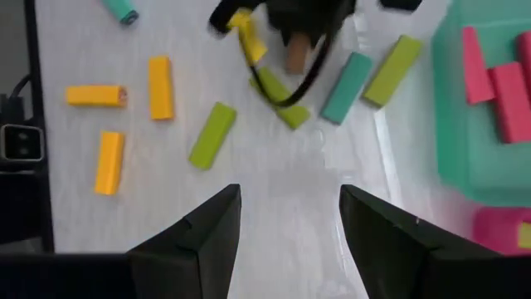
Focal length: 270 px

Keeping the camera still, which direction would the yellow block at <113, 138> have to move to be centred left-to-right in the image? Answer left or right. right
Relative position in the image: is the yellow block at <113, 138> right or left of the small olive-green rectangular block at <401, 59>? left
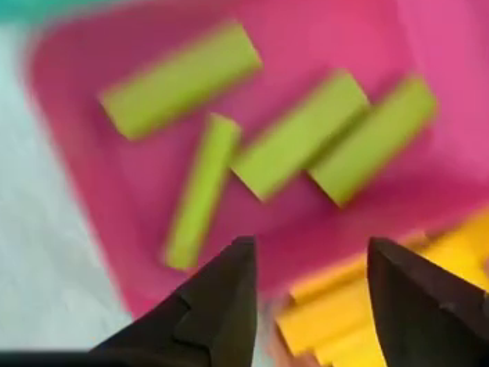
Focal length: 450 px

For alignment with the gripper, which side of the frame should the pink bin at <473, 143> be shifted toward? left
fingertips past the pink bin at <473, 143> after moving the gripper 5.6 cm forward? no
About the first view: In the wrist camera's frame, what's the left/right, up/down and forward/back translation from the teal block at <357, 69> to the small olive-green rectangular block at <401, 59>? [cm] 4.2 cm to the right, 0.8 cm up, 0.8 cm back
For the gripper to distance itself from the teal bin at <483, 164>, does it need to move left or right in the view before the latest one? left
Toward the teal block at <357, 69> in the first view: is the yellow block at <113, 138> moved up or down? up
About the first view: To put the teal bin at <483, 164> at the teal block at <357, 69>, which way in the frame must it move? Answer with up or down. up
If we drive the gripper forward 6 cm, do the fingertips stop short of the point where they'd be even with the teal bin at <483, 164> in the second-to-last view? yes
